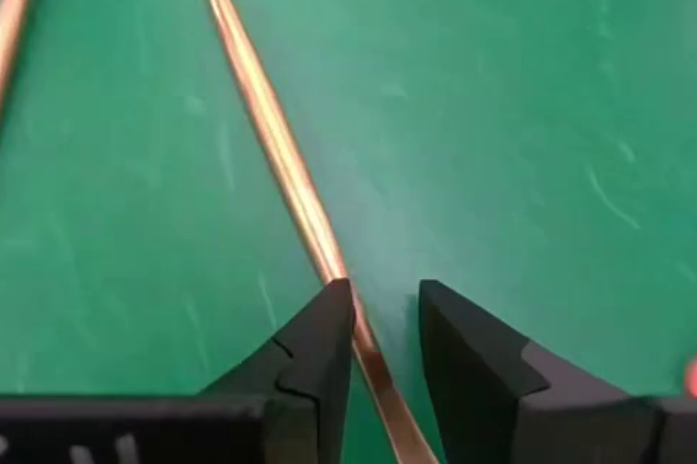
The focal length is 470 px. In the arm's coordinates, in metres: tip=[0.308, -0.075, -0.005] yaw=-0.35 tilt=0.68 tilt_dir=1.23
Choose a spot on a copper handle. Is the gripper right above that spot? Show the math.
Copper handle: pixel (361, 338)
Where the gripper would land: (387, 300)
Error right in the picture ≈ -0.006 m
Error up in the picture ≈ -0.009 m
Picture right, in the arm's axes = (cos(yaw), sin(yaw)) = (cos(-0.35), sin(-0.35)) = (0.939, -0.343)
Picture up, in the arm's axes = (-sin(yaw), cos(yaw)) = (0.343, 0.939)
Move = error right * picture right + error up * picture up = -0.006 * (0.939, -0.343) + (-0.009) * (0.343, 0.939) = (-0.009, -0.006) m
Goal = tip + move = (0.308, -0.075) + (-0.009, -0.006) = (0.299, -0.081) m
Distance to move = sqrt((-0.009)^2 + (-0.006)^2) = 0.011 m
Lined up (within 0.02 m)? 0.011 < 0.02, so yes
